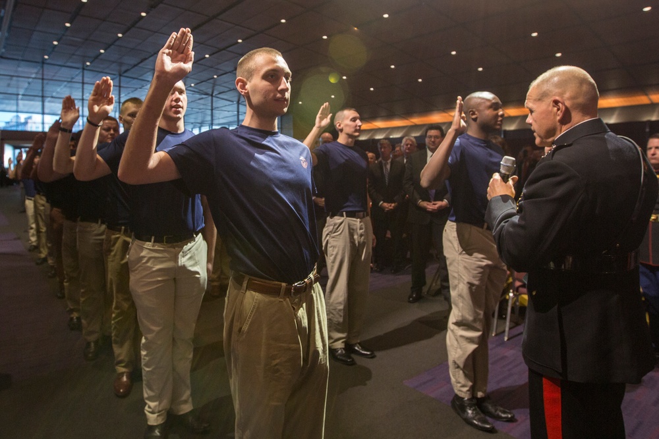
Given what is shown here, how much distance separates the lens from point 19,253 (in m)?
7.02

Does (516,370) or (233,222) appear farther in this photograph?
(516,370)

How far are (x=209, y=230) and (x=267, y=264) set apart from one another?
982mm

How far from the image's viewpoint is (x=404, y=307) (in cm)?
435

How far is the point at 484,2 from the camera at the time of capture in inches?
285

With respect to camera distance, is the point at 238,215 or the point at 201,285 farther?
the point at 201,285

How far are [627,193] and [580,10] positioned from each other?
25.9 feet

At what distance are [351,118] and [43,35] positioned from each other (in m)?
11.1

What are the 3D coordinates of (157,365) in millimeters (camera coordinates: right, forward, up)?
(-867, 2025, -736)

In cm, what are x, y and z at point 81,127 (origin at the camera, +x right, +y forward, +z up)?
(-1137, 1845, 423)

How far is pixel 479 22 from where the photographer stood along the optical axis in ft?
26.7

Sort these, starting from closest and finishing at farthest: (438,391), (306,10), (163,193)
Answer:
(163,193) → (438,391) → (306,10)

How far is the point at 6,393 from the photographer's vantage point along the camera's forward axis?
254 centimetres

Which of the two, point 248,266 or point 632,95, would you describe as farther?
point 632,95

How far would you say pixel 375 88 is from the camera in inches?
543

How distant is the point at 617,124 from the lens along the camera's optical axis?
905 centimetres

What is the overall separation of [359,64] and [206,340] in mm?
9830

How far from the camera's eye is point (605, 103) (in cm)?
1290

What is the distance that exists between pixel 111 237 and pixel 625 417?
333 cm

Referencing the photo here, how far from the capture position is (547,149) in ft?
5.83

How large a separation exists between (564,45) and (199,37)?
334 inches

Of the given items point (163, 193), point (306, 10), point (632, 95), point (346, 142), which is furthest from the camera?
point (632, 95)

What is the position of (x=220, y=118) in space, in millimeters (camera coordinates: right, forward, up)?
(-5529, 20406, 5145)
